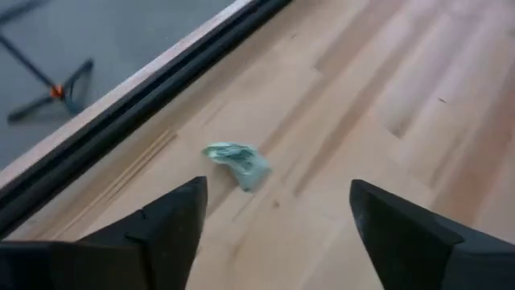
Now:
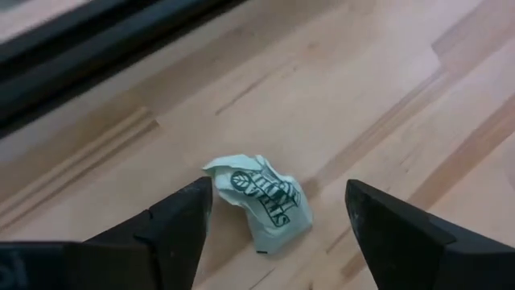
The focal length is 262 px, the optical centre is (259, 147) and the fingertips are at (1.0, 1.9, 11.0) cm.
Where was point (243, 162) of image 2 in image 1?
[222, 144]
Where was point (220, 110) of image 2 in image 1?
[206, 123]
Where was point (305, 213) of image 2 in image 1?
[264, 163]
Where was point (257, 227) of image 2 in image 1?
[238, 173]
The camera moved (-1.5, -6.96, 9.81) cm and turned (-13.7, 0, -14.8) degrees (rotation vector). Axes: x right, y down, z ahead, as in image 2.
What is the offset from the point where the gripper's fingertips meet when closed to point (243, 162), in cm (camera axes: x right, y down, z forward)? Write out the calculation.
Same point in image 1: (222, 144)
Lens distortion: small
Corrected for the turn = (222, 144) rotated by (13.7, 0, 14.8) degrees = (231, 71)
Disparity in y = 71 - 162 = -91 px
Pixels from centre = 71 - 147 = -76 px
Depth = (focal length * move down - pixels from centre * move ahead) / disparity = (262 * (-6.96) - (-76) * 9.81) / (-91) = (-1823.52 - (-745.56)) / (-91) = -1077.96 / (-91) = 11.8 cm
Right of the camera = (x - centre x) * depth / focal length = (243 - 259) * 11.8 / 262 = -0.7 cm
Down from the camera = (y - centre y) * depth / focal length = (162 - 147) * 11.8 / 262 = 0.7 cm
From the fingertips = (right, down, depth) - fingertips = (-0.7, 0.7, 11.8) - (1.0, 1.9, 11.0) = (-1.7, -1.2, 0.8) cm
Is that point where the fingertips would close? maybe
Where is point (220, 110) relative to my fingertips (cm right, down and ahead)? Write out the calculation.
Same point in image 1: (206, 123)
Lens distortion: small
Corrected for the turn = (206, 123) rotated by (13.7, 0, 14.8) degrees = (220, 44)
Disparity in y = 44 - 110 = -66 px
Pixels from centre = 44 - 147 = -103 px
Depth = (focal length * move down - pixels from centre * move ahead) / disparity = (262 * (-6.96) - (-103) * 9.81) / (-66) = (-1823.52 - (-1010.43)) / (-66) = -813.09 / (-66) = 12.3 cm
Right of the camera = (x - centre x) * depth / focal length = (220 - 259) * 12.3 / 262 = -1.8 cm
Down from the camera = (y - centre y) * depth / focal length = (110 - 147) * 12.3 / 262 = -1.7 cm
From the fingertips = (right, down, depth) - fingertips = (-1.8, -1.7, 12.3) - (1.0, 1.9, 11.0) = (-2.8, -3.6, 1.3) cm
Is that point where the fingertips would close? no
